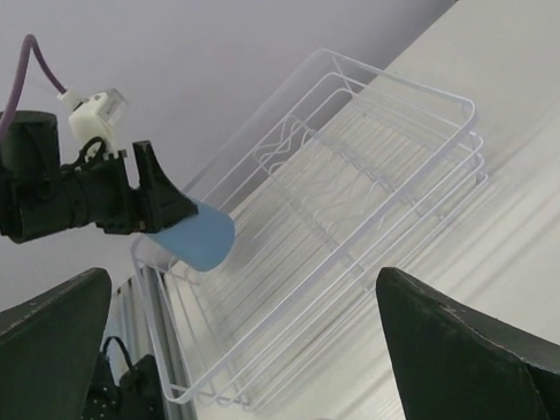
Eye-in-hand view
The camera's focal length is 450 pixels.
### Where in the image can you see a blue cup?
<199, 237>

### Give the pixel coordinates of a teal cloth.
I don't see the teal cloth anywhere in the frame.

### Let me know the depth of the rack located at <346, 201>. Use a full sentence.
The camera sees the rack located at <346, 201> at a depth of 605 mm.

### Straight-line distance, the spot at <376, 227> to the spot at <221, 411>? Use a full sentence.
The direct distance between the spot at <376, 227> and the spot at <221, 411> works out to 288 mm.

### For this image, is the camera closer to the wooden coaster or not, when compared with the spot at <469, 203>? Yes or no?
There isn't a wooden coaster in this view.

